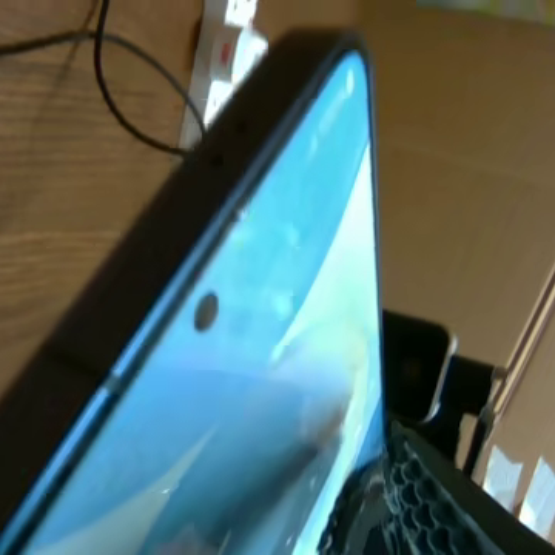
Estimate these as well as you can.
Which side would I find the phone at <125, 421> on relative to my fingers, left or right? left
